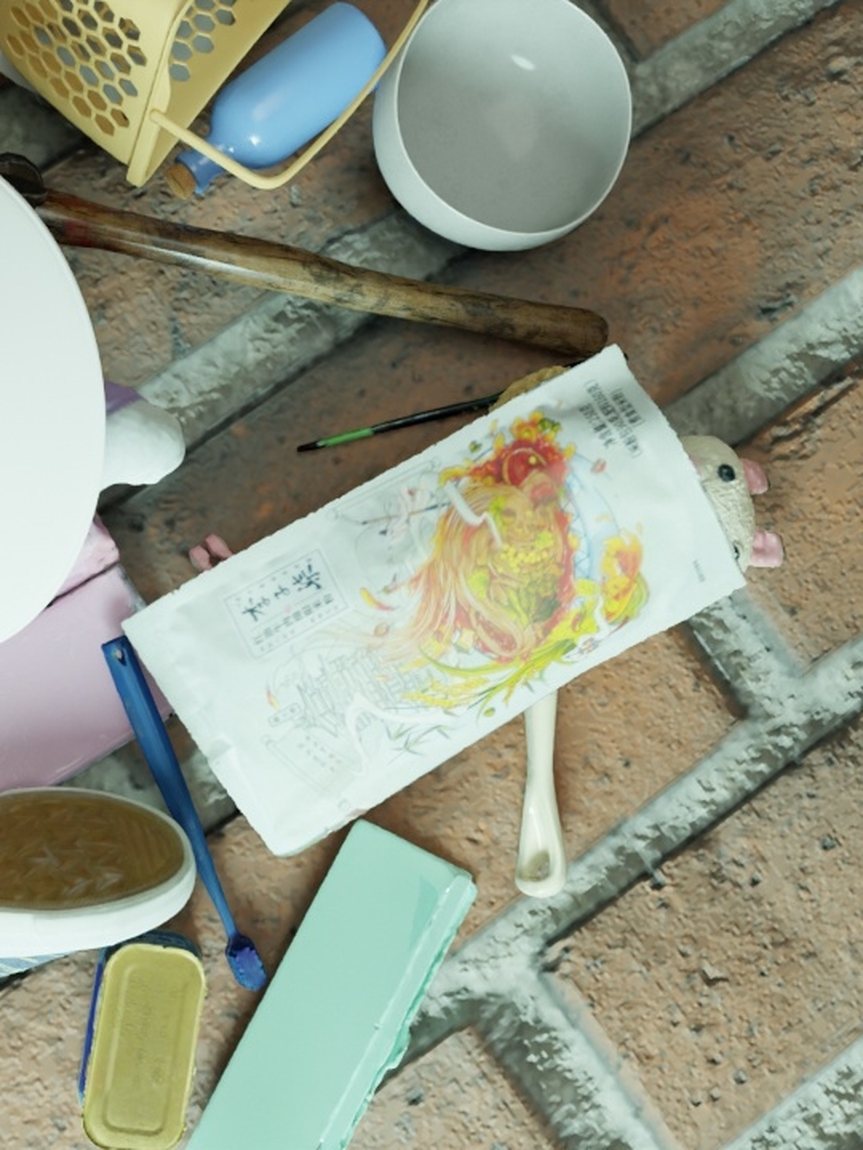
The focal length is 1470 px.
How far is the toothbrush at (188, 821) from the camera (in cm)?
72.4
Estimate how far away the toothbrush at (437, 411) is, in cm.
77.9
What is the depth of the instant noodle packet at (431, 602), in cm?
70.1
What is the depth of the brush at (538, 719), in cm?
75.1
